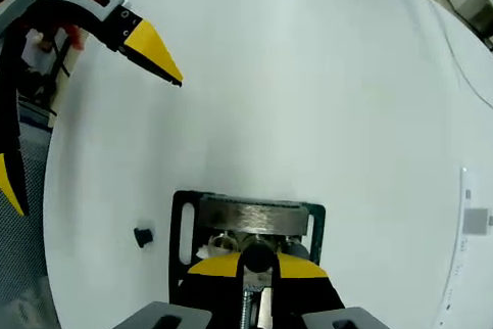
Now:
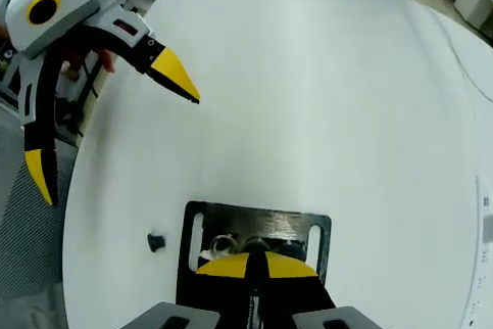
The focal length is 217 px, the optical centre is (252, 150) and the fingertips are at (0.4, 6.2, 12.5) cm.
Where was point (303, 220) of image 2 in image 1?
[303, 214]
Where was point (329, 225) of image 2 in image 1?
[323, 215]
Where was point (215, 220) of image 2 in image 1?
[206, 213]
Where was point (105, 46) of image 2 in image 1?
[73, 21]
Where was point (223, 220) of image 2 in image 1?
[215, 213]
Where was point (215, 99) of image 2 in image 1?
[200, 80]
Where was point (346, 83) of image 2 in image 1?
[341, 67]
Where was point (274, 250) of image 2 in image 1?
[278, 250]
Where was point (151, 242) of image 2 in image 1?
[138, 236]
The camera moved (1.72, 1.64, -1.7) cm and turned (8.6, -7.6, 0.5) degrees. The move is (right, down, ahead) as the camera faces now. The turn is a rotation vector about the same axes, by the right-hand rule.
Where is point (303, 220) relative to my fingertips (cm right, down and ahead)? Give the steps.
In image 1: (303, 214)
Lens distortion: small
With the camera's turn undone = (303, 214) rotated by (-8.6, 7.6, -0.5) degrees = (340, 254)
Shift in x = 340 - 303 = 37 px
Pixels from centre = 340 - 252 = 88 px
Depth = (focal length * move right - pixels from centre * move ahead) / shift = (217 * 1.72 - 88 * (-1.7)) / 37 = (373.24 - (-149.6)) / 37 = 522.84 / 37 = 14.1 cm
Right of the camera: about 3.6 cm
Down from the camera: about 4.8 cm
Offset = (right, down, depth) - fingertips = (3.6, 4.8, 14.1) - (0.4, 6.2, 12.5) = (3.2, -1.4, 1.6) cm
Between the fingers? no
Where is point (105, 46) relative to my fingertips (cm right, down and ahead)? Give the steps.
In image 1: (73, 21)
Lens distortion: too large to triangulate
Depth by eye: about 13.5 cm
Right of the camera: about -12.3 cm
Down from the camera: about -8.7 cm
Offset = (right, down, depth) - fingertips = (-12.3, -8.7, 13.5) - (0.4, 6.2, 12.5) = (-12.7, -14.9, 1.0) cm
Between the fingers? no
